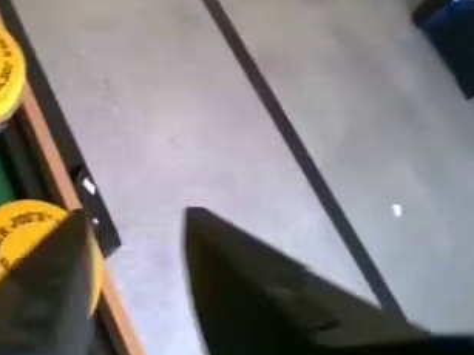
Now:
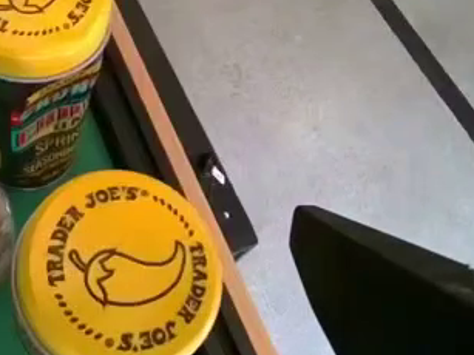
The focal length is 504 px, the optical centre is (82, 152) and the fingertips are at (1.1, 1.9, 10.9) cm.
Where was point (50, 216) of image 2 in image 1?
out of view
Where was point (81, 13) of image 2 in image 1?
[3, 81]
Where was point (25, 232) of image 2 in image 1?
out of view
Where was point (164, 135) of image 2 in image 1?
[52, 161]
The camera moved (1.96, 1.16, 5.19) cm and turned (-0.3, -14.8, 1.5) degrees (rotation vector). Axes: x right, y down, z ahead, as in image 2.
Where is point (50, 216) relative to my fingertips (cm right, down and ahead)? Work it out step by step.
In image 1: out of view, so can't triangulate
Estimated depth ≈ 11.7 cm
Right of the camera = (x - centre x) · depth / focal length = (50 - 82) · 11.7 / 504 = -0.7 cm
Down from the camera = (y - centre y) · depth / focal length = (216 - 152) · 11.7 / 504 = 1.5 cm
Offset = (right, down, depth) - fingertips = (-0.7, 1.5, 11.7) - (1.1, 1.9, 10.9) = (-1.8, -0.4, 0.8) cm
Would closing now pinch that exact spot? maybe
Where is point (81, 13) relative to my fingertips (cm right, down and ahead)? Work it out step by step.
In image 1: (3, 81)
Lens distortion: small
With the camera's turn undone = (3, 81) rotated by (0.3, 14.8, -1.5) degrees = (132, 79)
Shift in y = 79 - 13 = 66 px
Pixels from centre = 79 - 152 = -73 px
Depth = (focal length · move down - pixels from centre · move ahead) / shift = (504 · 1.16 - (-73) · 5.19) / 66 = (584.64 - (-378.87)) / 66 = 963.51 / 66 = 14.6 cm
Right of the camera = (x - centre x) · depth / focal length = (81 - 82) · 14.6 / 504 = 0.0 cm
Down from the camera = (y - centre y) · depth / focal length = (13 - 152) · 14.6 / 504 = -4.0 cm
Offset = (right, down, depth) - fingertips = (0.0, -4.0, 14.6) - (1.1, 1.9, 10.9) = (-1.1, -5.9, 3.7) cm
Would closing now pinch that exact spot? no
